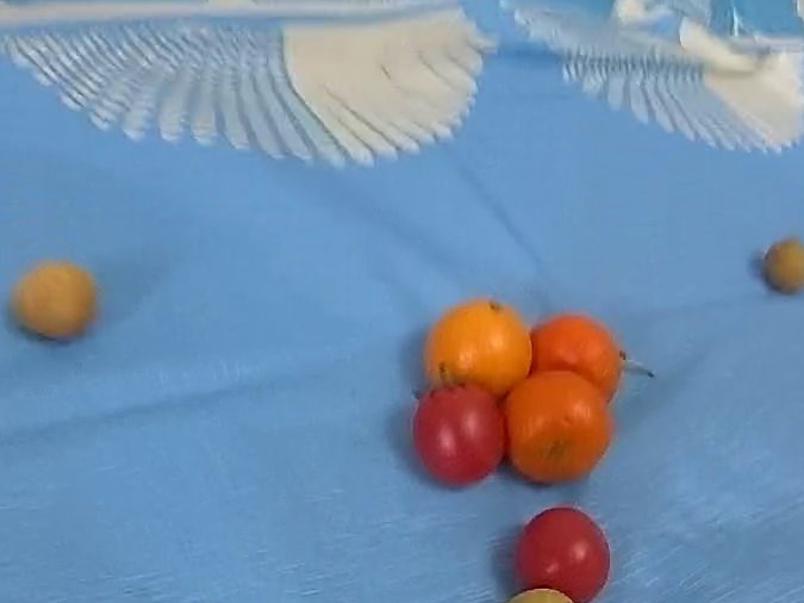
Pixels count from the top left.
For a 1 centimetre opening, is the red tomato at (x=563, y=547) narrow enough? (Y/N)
N
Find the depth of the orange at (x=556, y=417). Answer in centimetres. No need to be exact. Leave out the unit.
28
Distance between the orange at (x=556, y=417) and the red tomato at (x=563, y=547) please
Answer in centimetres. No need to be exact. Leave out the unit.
5
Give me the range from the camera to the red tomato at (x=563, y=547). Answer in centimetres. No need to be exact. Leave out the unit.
25
